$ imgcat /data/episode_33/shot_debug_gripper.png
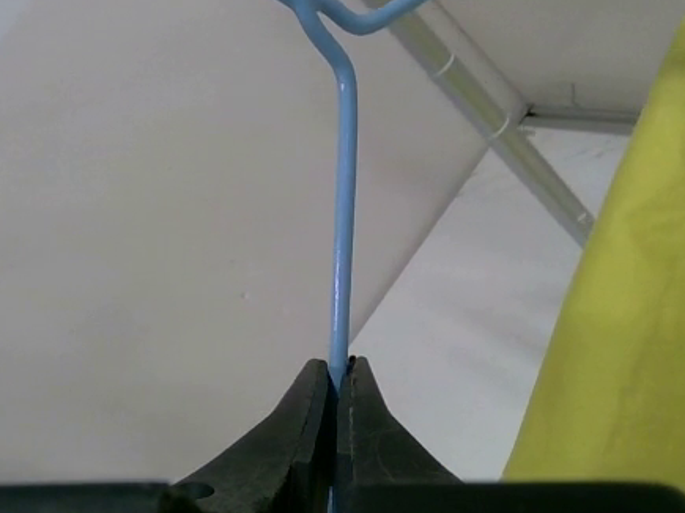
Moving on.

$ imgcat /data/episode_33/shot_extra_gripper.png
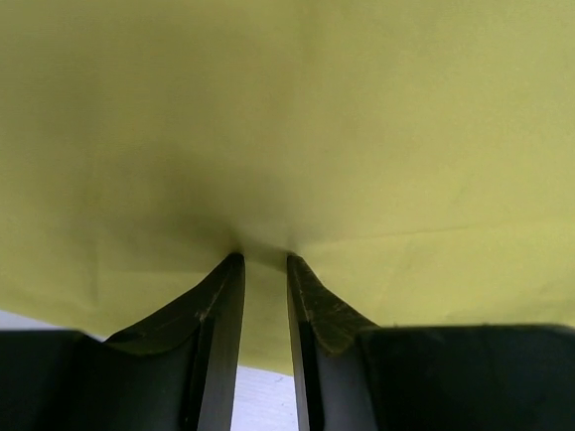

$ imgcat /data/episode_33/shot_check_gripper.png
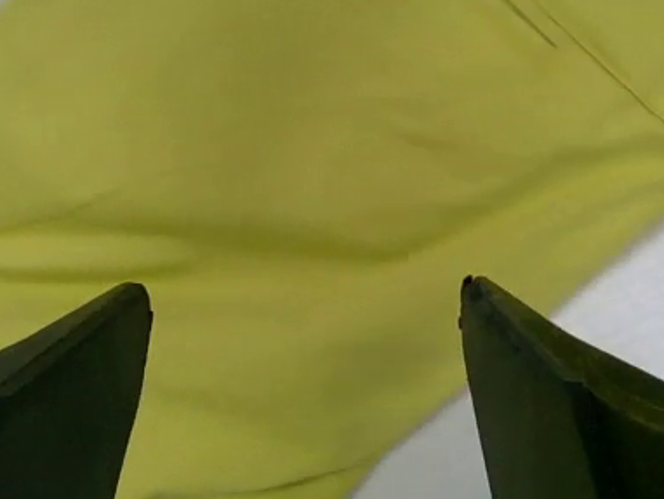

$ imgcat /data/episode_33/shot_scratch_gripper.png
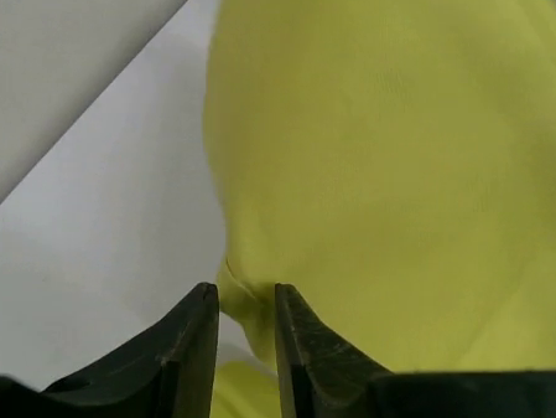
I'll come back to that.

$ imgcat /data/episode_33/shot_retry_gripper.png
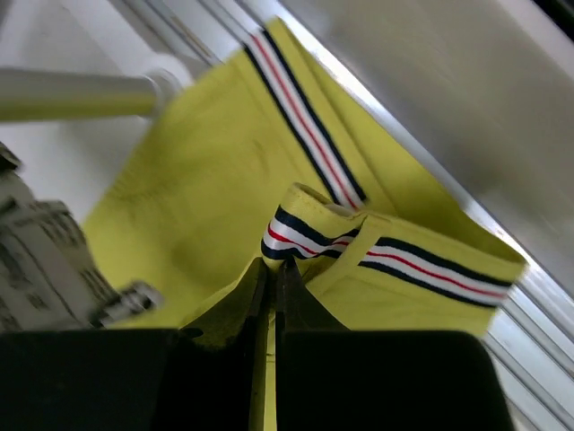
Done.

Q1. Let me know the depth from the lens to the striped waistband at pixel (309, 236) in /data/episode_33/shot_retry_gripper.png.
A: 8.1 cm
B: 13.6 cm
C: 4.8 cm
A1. B: 13.6 cm

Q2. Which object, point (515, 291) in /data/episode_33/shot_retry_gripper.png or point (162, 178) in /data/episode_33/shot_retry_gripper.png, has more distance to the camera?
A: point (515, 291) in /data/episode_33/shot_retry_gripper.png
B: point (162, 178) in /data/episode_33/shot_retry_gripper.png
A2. B: point (162, 178) in /data/episode_33/shot_retry_gripper.png

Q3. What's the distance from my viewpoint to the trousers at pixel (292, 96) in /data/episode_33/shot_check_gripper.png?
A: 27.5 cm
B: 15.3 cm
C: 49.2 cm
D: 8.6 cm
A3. A: 27.5 cm

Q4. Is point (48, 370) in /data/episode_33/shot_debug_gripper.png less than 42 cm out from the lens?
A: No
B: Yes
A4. A: No

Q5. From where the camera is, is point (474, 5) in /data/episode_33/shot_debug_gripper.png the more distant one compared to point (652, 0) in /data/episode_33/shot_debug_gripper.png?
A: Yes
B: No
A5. A: Yes

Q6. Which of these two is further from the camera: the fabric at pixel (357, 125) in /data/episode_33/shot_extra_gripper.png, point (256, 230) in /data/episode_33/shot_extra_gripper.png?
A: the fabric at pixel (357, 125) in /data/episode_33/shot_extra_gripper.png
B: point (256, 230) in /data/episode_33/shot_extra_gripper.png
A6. B: point (256, 230) in /data/episode_33/shot_extra_gripper.png

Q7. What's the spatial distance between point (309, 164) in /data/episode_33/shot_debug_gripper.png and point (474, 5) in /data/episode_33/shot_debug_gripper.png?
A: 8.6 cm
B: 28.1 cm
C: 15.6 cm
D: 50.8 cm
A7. B: 28.1 cm

